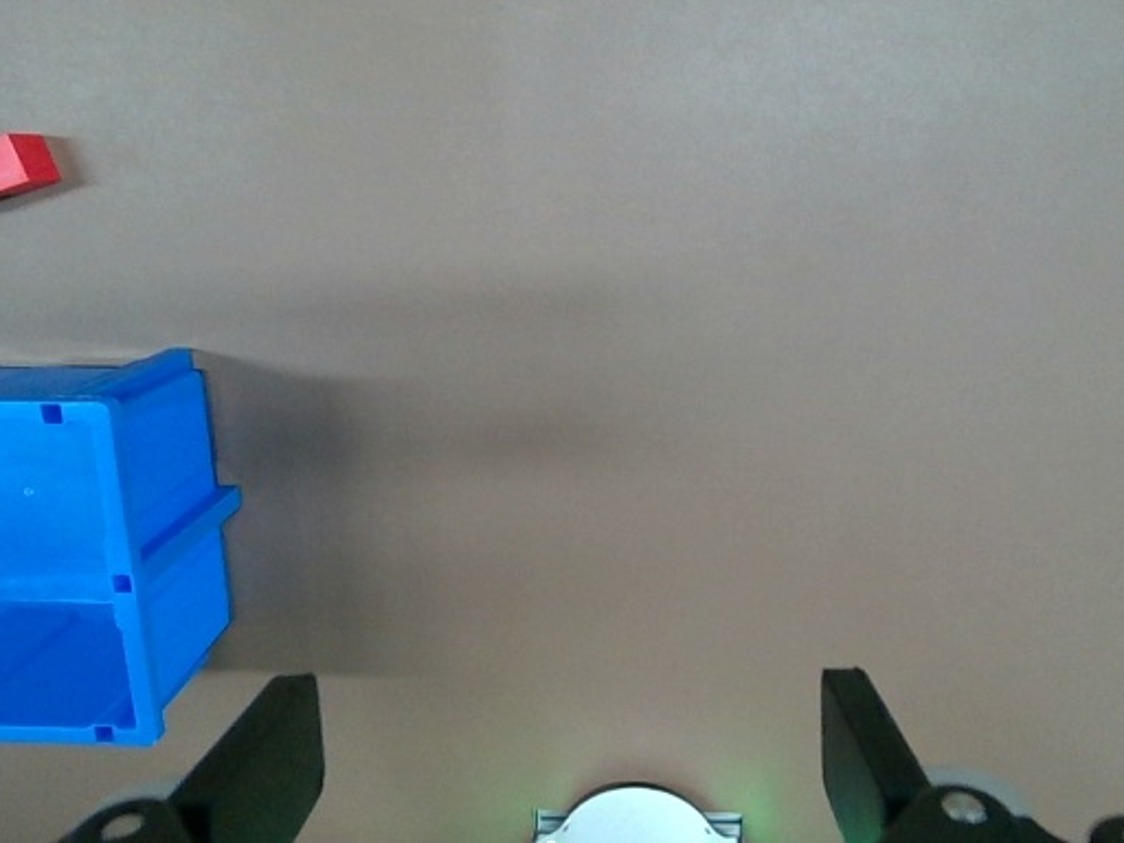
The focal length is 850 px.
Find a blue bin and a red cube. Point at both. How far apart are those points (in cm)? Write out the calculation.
Blue bin: pixel (75, 503), depth ≈ 69.7 cm
Red cube: pixel (16, 163), depth ≈ 59.9 cm
Offset in the image plane ≈ 25.8 cm
Depth offset = 69.7 - 59.9 = 9.8 cm
Distance = sqrt(offset in the image plane^2 + depth offset^2) = sqrt(25.8^2 + 9.8^2) = 27.6 cm
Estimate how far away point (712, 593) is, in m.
0.692
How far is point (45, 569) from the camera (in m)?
0.713
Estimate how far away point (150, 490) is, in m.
0.589
